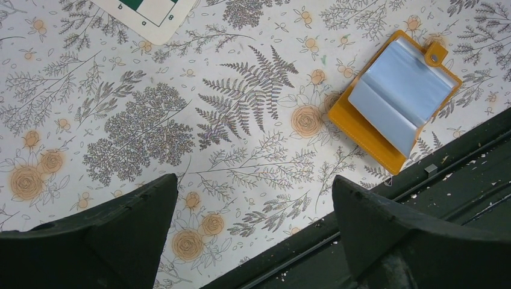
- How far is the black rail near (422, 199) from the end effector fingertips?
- approximately 272 millimetres
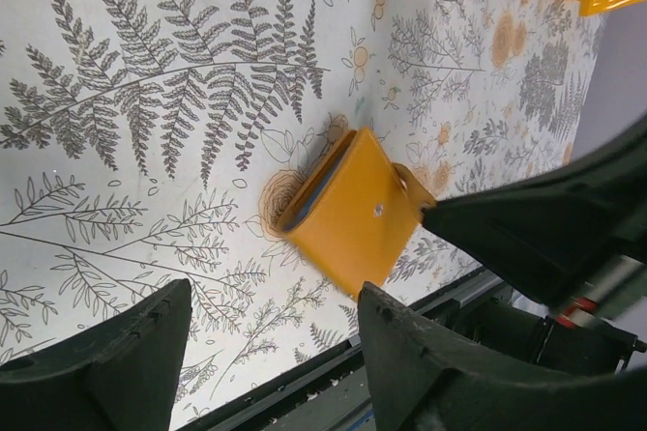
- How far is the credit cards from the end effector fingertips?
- approximately 93 millimetres
